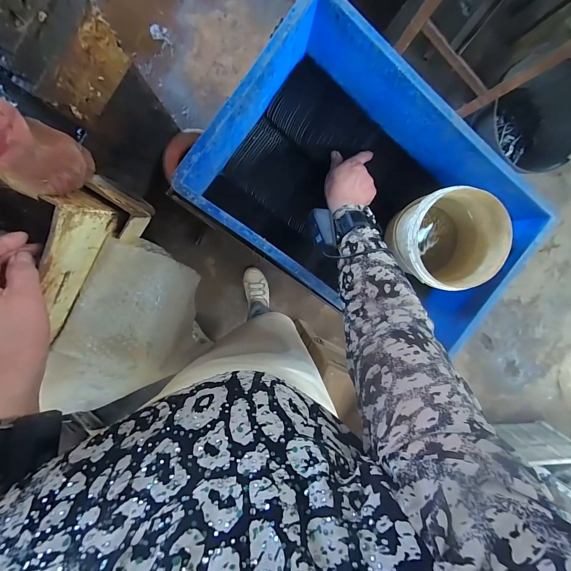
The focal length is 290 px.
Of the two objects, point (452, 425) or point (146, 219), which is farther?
point (146, 219)

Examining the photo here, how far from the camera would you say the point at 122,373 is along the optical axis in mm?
525

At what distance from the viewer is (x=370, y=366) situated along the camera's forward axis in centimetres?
25.1

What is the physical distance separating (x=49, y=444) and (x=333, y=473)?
0.254 metres

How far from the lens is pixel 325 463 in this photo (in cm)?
18.0

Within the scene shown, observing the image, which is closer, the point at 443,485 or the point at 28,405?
the point at 443,485

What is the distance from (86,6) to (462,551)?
71.3cm

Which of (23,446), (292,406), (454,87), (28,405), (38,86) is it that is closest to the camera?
(292,406)

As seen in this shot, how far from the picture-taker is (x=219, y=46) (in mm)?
1050

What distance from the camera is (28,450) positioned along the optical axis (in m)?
0.255

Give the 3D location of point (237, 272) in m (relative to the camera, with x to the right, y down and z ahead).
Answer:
(-0.202, -0.056, 1.219)

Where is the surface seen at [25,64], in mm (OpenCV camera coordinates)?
(-371, -316, 418)

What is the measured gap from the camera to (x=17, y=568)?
15.8 cm

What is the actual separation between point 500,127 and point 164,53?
132.3 centimetres

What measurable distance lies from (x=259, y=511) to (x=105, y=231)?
409 millimetres

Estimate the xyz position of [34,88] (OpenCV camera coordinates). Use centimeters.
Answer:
(-37.0, -29.2, 43.2)

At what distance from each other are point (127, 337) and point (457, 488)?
19.29 inches

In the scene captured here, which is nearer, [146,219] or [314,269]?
[146,219]

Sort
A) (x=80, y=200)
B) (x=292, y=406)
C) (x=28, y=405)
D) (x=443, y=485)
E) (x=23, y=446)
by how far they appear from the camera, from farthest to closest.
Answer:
(x=80, y=200), (x=28, y=405), (x=23, y=446), (x=292, y=406), (x=443, y=485)

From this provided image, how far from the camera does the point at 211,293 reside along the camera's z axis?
3.989 ft

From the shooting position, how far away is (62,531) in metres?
0.167

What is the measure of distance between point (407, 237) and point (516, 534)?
387mm

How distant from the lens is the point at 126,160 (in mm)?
797
